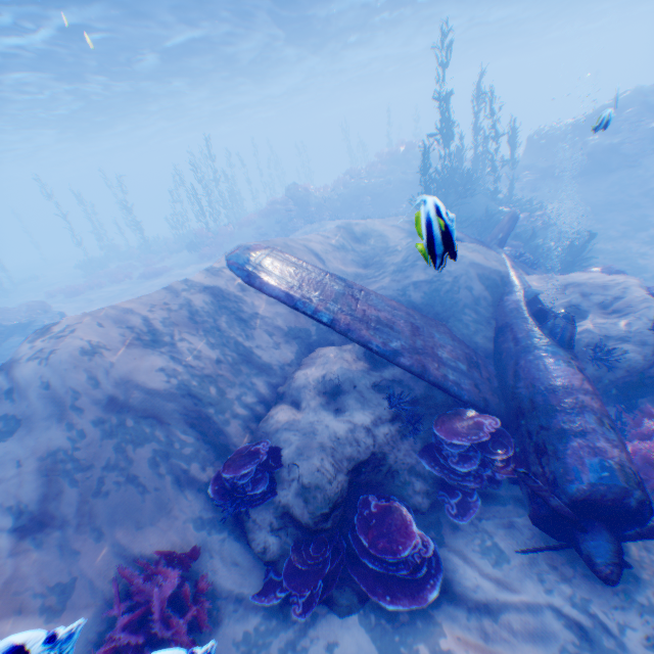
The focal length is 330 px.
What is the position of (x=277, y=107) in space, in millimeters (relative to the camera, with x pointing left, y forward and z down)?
(7569, 49938, -33474)

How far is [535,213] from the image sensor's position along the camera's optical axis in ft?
53.6

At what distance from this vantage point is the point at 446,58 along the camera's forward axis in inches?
572

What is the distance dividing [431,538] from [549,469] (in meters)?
2.06

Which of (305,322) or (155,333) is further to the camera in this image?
(305,322)

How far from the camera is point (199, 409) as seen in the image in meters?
6.32

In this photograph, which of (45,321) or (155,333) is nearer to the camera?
(155,333)

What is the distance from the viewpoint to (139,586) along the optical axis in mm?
4484

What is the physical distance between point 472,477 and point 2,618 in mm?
6764

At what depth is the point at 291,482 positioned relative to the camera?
5184mm

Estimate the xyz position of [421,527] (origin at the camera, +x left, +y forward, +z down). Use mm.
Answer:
(-1600, 5535, 3399)

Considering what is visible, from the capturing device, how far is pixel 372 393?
6480 millimetres

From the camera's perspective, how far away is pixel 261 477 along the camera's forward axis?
534 centimetres

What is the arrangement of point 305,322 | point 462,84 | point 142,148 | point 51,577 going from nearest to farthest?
point 51,577, point 305,322, point 142,148, point 462,84

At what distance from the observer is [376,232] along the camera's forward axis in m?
13.0

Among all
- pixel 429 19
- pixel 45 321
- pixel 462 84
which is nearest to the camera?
pixel 45 321

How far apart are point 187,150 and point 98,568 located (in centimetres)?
9333

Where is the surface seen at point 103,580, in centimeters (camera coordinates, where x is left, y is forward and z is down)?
(315, 461, 358)

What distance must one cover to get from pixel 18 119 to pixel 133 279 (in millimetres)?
16610

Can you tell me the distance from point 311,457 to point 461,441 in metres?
2.47

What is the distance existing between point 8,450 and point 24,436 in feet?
0.82

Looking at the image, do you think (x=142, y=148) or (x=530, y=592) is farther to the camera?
(x=142, y=148)

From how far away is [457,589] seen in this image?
15.4 ft
